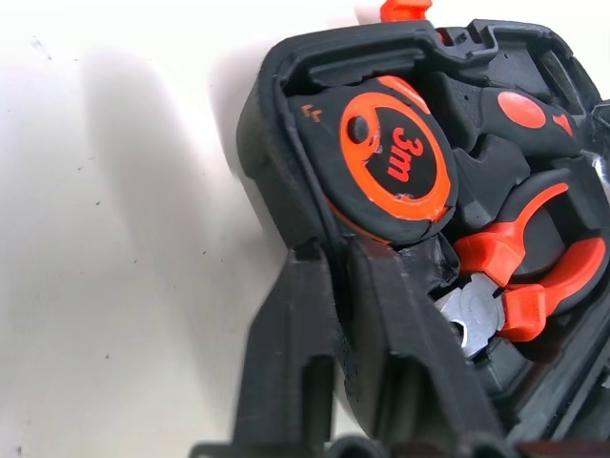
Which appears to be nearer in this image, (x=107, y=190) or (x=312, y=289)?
(x=312, y=289)

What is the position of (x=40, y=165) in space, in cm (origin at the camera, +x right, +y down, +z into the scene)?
(-7.1, -1.8, 10.0)

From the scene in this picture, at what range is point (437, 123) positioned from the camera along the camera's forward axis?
5.42 inches

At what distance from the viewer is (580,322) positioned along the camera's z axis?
134 mm

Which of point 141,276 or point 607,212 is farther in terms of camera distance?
point 607,212

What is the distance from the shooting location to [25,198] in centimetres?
9.7

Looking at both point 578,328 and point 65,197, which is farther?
point 578,328

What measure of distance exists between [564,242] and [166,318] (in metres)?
0.155

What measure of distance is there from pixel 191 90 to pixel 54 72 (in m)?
0.039

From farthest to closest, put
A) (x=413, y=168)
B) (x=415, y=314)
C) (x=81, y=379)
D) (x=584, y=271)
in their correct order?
1. (x=584, y=271)
2. (x=413, y=168)
3. (x=81, y=379)
4. (x=415, y=314)

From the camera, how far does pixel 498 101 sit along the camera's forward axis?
14.5 cm

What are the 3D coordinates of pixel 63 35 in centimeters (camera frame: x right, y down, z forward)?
(-7.2, -5.9, 11.1)

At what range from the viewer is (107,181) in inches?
4.19

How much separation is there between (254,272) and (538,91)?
15.6 centimetres

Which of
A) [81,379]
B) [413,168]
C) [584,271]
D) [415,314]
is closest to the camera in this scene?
[415,314]

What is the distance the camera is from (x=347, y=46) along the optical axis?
0.373 ft

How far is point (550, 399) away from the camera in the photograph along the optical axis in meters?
0.121

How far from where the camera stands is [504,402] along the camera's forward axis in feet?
0.386

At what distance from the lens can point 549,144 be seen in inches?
6.00

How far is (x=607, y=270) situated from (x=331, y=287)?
13.0cm

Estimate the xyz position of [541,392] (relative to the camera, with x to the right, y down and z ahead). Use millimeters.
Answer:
(77, 53, 120)

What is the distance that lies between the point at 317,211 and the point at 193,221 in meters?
0.040

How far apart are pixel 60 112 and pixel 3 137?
0.052 ft
